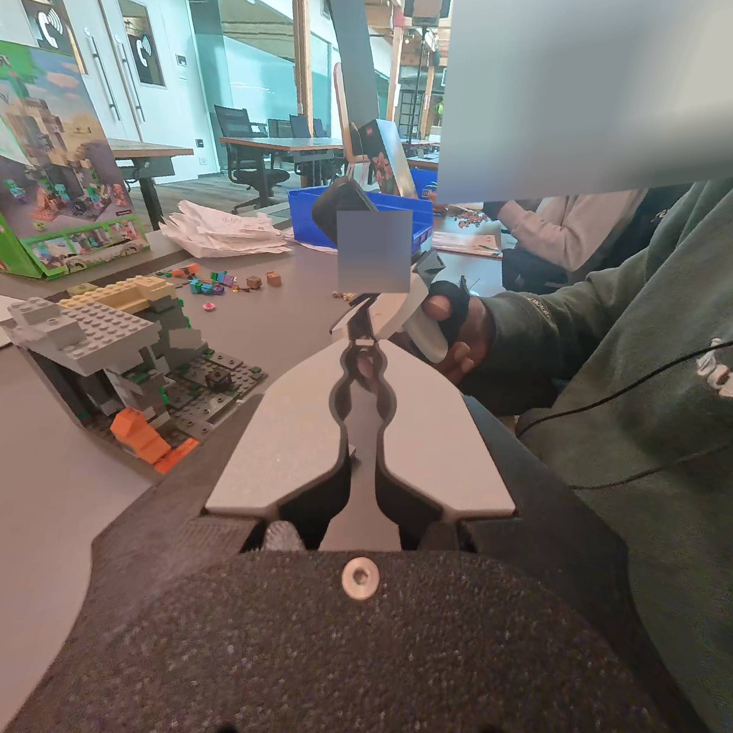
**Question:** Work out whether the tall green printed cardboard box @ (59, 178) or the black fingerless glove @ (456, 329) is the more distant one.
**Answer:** The more distant is the tall green printed cardboard box.

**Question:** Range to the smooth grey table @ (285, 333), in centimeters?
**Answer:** Roughly 39.2 centimeters from the viewpoint.

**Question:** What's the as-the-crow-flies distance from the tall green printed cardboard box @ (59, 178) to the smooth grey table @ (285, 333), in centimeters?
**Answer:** Around 41.9 centimeters.

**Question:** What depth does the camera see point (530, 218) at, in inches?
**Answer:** The camera is 35.7 inches from point (530, 218).

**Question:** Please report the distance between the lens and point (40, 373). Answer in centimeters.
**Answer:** Approximately 22.2 centimeters.

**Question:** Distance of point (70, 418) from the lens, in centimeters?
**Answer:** 25.2 centimeters from the camera.

